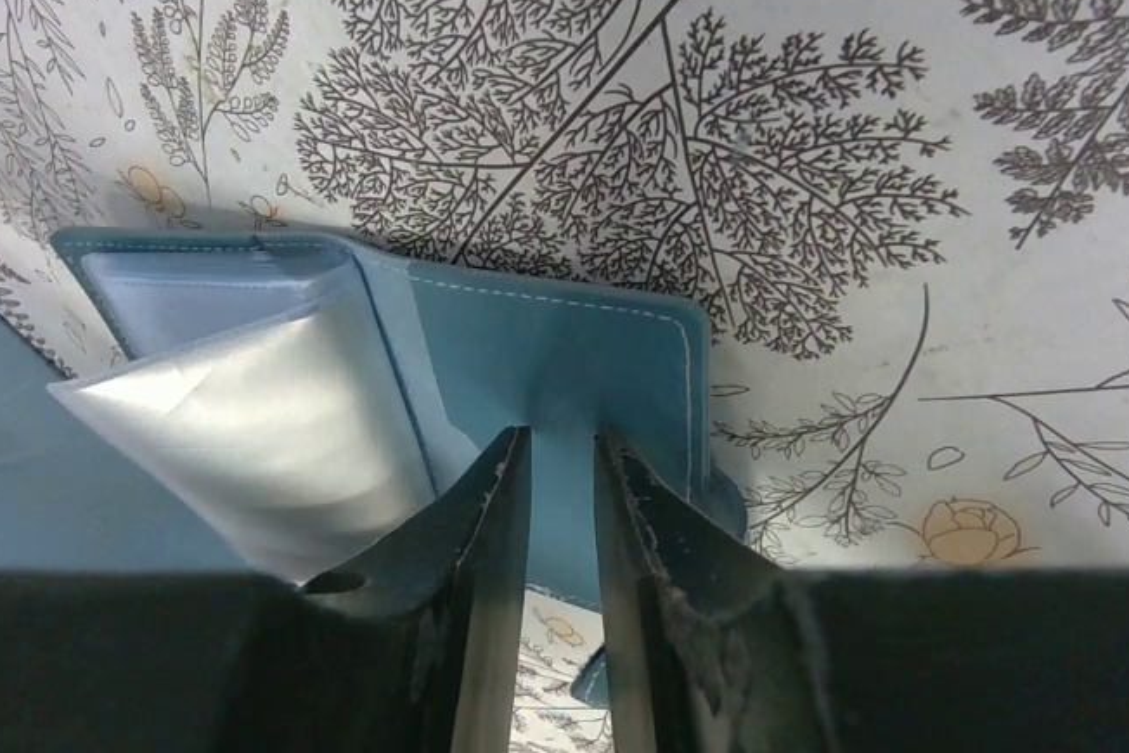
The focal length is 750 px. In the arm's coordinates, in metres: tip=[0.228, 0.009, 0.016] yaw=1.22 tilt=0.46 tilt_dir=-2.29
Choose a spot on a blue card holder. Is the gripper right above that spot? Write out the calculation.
Blue card holder: pixel (570, 359)
Spot straight below the gripper: (575, 414)
Offset right in the image ≈ -0.001 m
Offset up in the image ≈ 0.015 m
Image right, in the arm's axes = (cos(yaw), sin(yaw)) = (cos(1.22), sin(1.22)) = (0.344, 0.939)
Image up, in the arm's axes = (-sin(yaw), cos(yaw)) = (-0.939, 0.344)
Move = offset right * image right + offset up * image up = -0.001 * (0.344, 0.939) + 0.015 * (-0.939, 0.344) = (-0.014, 0.004) m
Goal = tip + move = (0.228, 0.009) + (-0.014, 0.004) = (0.214, 0.013) m
Length of the move = sqrt((-0.014)^2 + 0.004^2) = 0.015 m
Lined up (within 0.02 m)? 0.015 < 0.02, so yes
